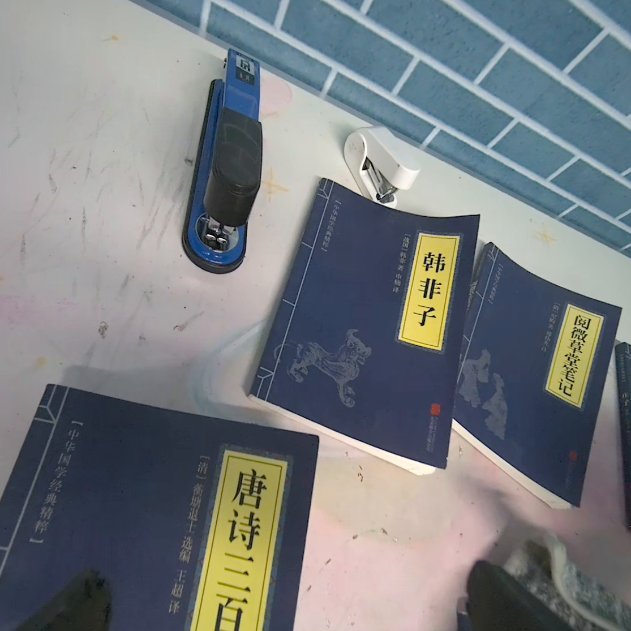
- A list of the two items meant to run from right to left was accidentally written left to right. Which item heads that mistaken list, the white stapler at pixel (381, 159) or the larger book at pixel (139, 561)?
= the larger book
- From the camera's view, if the gripper moved a little rightward, would the space between it and the white stapler at pixel (381, 159) get larger or smaller?
= smaller
- Would the larger book at pixel (139, 561) need a longer hook than the white stapler at pixel (381, 159) to pull it in to the camera?
= no
- After exchanging the positions of the larger book at pixel (139, 561) and the white stapler at pixel (381, 159), would the camera see the white stapler at pixel (381, 159) as the more distant of the two?
= no
- If this image were displayed normally, would the cover at pixel (539, 331) show up on the left or right half?
= right
- If I add a logo on one half, which half makes it overlap the cover at pixel (539, 331), right or left?
= right
